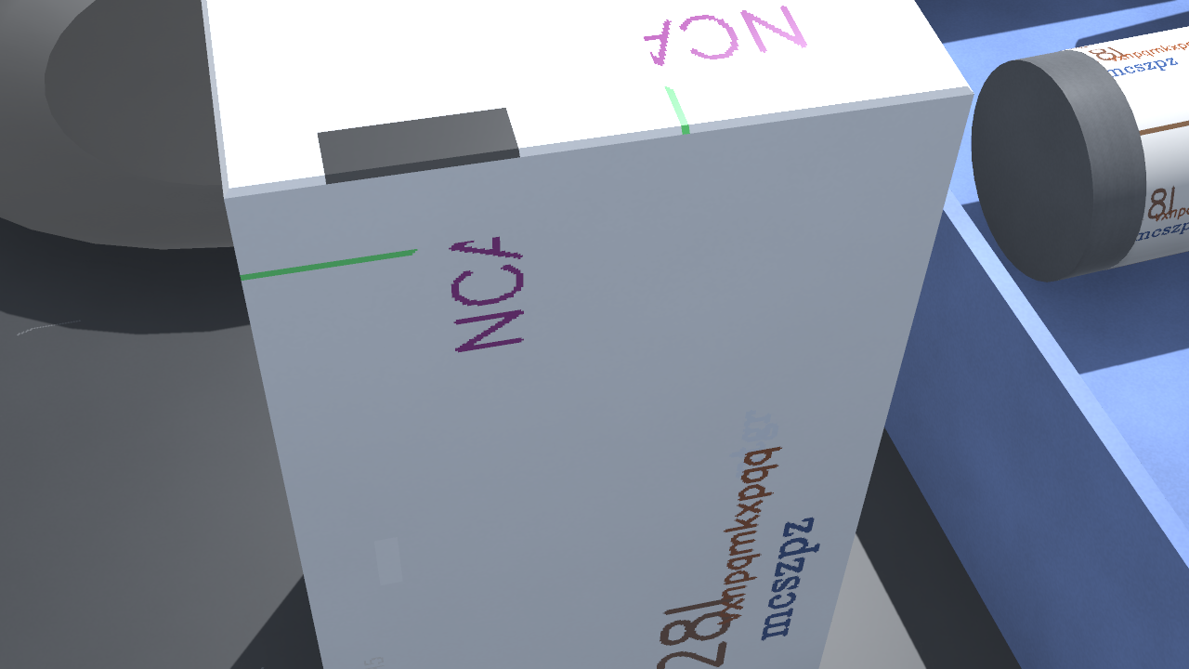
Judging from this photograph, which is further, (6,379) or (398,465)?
(6,379)

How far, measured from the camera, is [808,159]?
195 mm

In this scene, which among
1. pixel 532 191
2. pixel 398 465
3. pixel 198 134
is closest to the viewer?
pixel 532 191

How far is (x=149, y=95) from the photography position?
453mm

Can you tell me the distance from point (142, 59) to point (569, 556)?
28.2 centimetres

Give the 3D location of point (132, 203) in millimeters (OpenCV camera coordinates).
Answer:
(-126, -36, 411)

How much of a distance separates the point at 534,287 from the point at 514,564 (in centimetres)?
6.5

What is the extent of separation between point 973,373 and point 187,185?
8.94 inches

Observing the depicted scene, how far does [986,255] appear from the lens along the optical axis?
1.033 ft

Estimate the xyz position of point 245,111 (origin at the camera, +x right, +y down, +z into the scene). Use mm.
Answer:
(-43, -28, 186)

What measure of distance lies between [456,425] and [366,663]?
64mm

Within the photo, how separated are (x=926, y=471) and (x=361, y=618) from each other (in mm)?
164

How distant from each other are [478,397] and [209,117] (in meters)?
0.263

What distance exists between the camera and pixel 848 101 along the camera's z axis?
19.0 cm

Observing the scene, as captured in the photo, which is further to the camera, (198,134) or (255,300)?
(198,134)

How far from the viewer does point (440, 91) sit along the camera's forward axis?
0.622 feet

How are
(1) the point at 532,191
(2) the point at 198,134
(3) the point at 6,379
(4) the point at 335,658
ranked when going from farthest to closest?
(2) the point at 198,134 > (3) the point at 6,379 > (4) the point at 335,658 > (1) the point at 532,191

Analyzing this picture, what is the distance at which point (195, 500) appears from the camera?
1.178ft

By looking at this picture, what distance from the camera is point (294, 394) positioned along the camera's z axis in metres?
0.205

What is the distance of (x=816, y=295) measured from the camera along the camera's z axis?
8.49 inches

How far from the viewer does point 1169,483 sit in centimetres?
36.6

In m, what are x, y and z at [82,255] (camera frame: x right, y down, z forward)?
(-0.141, -0.022, 0.413)

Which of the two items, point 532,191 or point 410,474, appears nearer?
point 532,191
